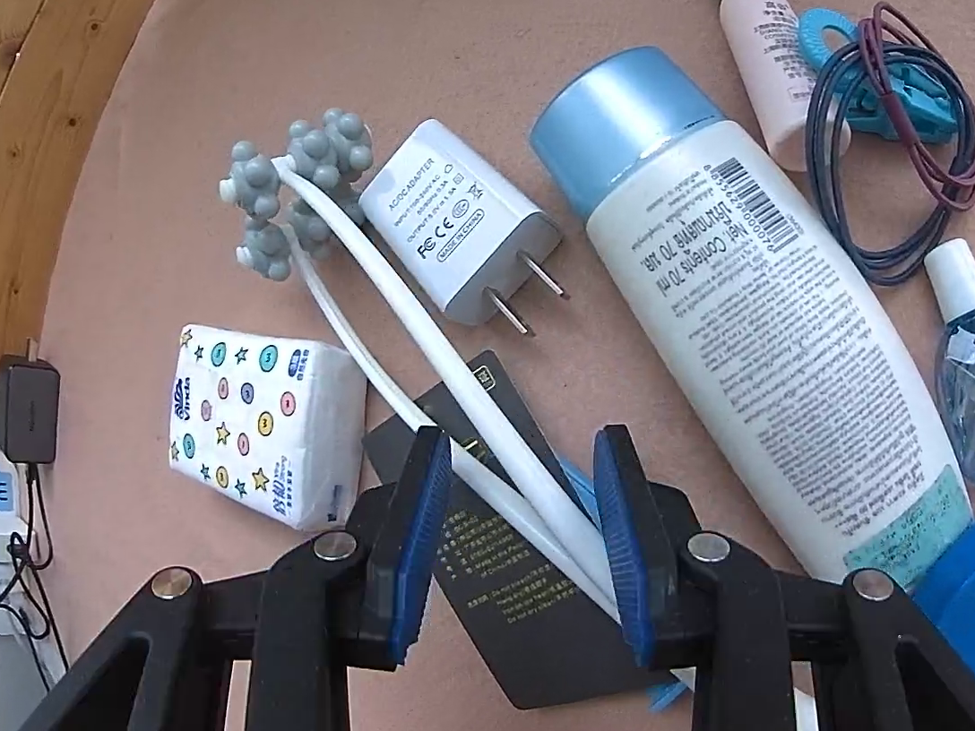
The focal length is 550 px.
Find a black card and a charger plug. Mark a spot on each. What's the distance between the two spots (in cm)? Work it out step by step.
Black card: at (549, 646), depth ≈ 11.9 cm
Charger plug: at (450, 217), depth ≈ 13.1 cm
Offset in the image plane ≈ 10.9 cm
Depth offset = 13.1 − 11.9 = 1.2 cm
Total distance = √(offset in the image plane² + depth offset²) = √(10.9² + 1.2²) = 11.0 cm
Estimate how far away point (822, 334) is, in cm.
9.2
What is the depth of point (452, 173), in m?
0.13
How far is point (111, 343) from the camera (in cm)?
23.6
